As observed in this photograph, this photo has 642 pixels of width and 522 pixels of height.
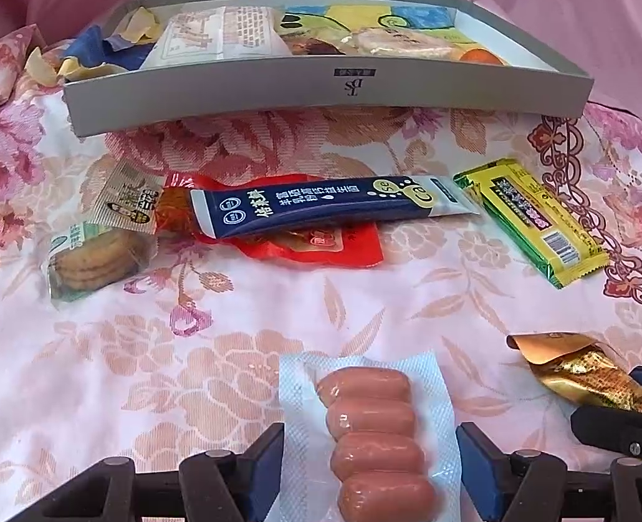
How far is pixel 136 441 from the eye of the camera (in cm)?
15.9

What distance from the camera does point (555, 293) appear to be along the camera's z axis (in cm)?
24.1

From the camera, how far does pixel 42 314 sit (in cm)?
20.2

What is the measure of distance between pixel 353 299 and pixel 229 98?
0.13 metres

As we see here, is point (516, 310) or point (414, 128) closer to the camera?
point (516, 310)

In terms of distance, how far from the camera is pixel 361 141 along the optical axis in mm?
303

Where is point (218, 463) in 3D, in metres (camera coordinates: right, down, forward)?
(-0.023, 0.043, 0.094)

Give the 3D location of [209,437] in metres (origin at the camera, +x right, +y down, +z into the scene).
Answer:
(-0.044, 0.065, 0.165)

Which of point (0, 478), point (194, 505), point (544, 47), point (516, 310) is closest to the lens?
point (194, 505)

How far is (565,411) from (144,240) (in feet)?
0.71

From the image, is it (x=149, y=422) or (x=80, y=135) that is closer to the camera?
(x=149, y=422)

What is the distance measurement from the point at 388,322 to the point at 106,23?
0.32 meters

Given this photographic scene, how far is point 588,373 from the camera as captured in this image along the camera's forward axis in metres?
0.17

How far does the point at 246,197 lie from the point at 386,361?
12.0 cm

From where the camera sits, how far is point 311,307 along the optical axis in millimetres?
221

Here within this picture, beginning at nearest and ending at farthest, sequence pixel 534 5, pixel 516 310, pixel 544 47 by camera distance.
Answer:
pixel 516 310 < pixel 544 47 < pixel 534 5

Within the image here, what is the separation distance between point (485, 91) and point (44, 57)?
1.164 feet

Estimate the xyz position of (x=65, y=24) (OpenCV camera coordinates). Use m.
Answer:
(-0.267, -0.251, 0.386)

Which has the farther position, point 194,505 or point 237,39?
point 237,39

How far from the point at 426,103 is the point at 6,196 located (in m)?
0.28

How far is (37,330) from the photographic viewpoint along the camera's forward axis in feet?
0.63

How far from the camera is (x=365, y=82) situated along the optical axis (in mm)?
253

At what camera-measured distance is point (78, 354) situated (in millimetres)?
184
